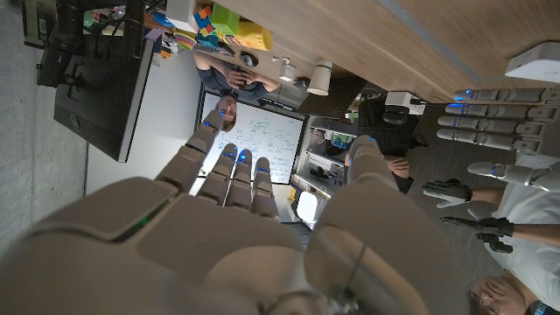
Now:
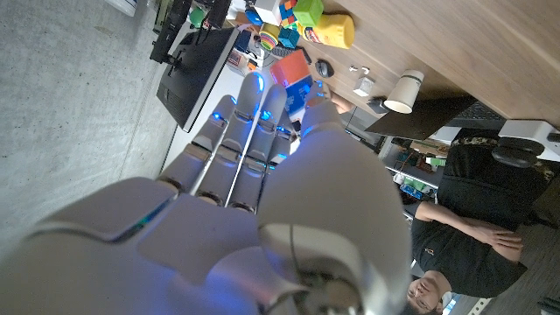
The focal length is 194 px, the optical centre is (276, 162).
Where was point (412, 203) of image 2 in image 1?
[341, 152]
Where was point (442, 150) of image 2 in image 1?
[355, 106]
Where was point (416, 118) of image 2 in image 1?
[333, 97]
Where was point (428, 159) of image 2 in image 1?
[346, 115]
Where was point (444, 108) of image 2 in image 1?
[350, 87]
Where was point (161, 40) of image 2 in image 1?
[51, 62]
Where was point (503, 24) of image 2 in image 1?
[373, 44]
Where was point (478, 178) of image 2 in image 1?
[380, 125]
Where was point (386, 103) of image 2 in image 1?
[308, 89]
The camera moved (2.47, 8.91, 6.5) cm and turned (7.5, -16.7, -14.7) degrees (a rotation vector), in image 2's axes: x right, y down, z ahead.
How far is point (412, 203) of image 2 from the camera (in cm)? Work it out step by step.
Match in image 1: (341, 152)
Lens distortion: small
Without the rotation = (341, 152) rotated by (-7.5, 16.7, 14.7) degrees = (410, 206)
Shift in y = 206 - 203 = 3 px, too small to triangulate
Depth by eye: about 198.0 cm
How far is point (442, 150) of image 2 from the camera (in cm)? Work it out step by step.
Match in image 1: (355, 106)
Lens distortion: small
Without the rotation = (355, 106) rotated by (-7.5, 16.7, 14.7) degrees = (440, 158)
Shift in y = 158 - 150 = 8 px, too small to triangulate
Depth by eye: about 156.8 cm
